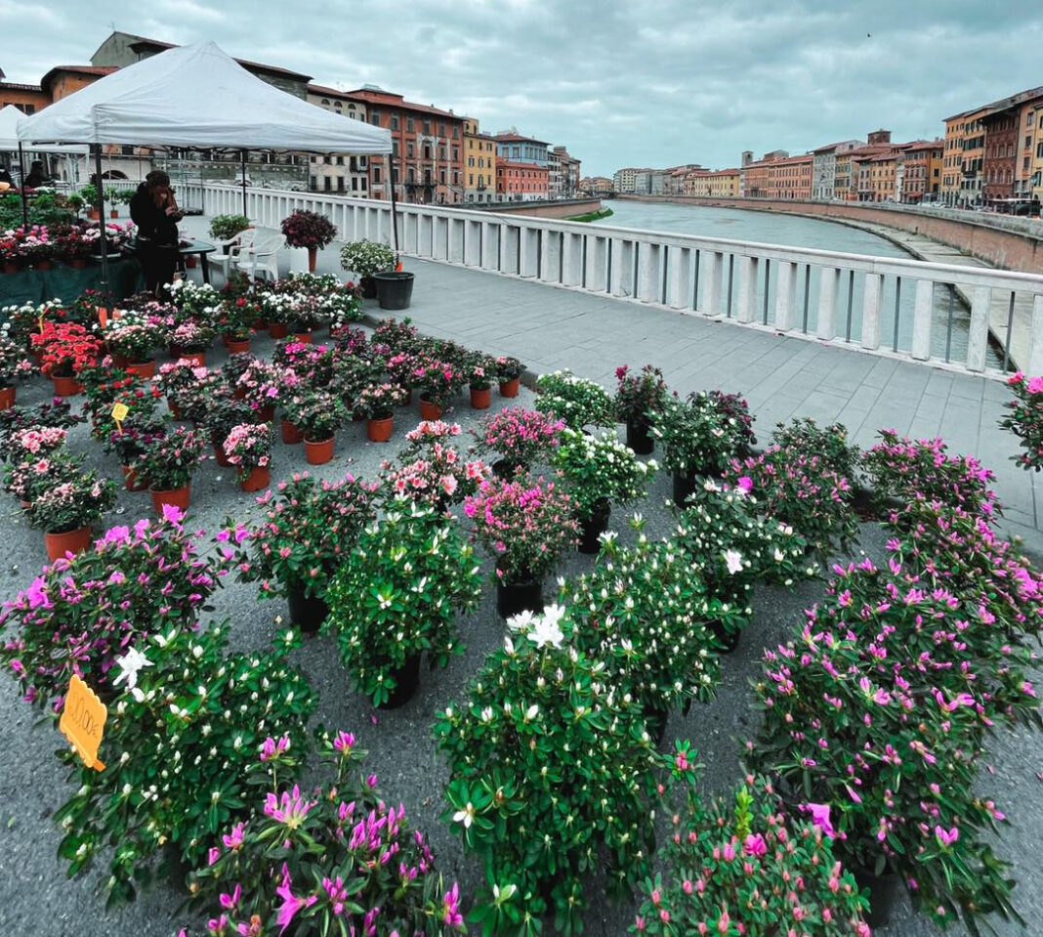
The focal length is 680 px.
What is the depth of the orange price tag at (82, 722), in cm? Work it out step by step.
Endpoints: (75, 674), (99, 771)
Actual size ≈ 23.7 cm
Size in pixels = √((99 − 75)² + (771 − 674)²) = 100 px
Distance from the camera = focal length × actual size ÷ size in pixels = 680 × 23.7 ÷ 100 = 161.2 cm
